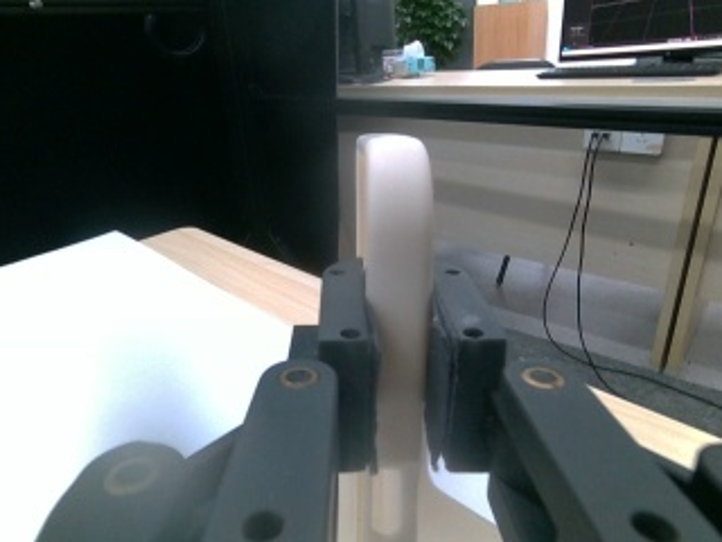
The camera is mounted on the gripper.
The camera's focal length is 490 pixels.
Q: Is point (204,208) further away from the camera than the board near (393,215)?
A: Yep
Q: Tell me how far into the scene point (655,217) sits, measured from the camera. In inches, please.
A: ~46.5 inches
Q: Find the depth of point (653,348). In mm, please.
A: ~1354 millimetres
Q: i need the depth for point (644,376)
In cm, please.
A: ~135.9 centimetres
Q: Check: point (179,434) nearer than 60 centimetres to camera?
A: Yep
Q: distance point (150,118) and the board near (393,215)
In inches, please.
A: ~61.8 inches
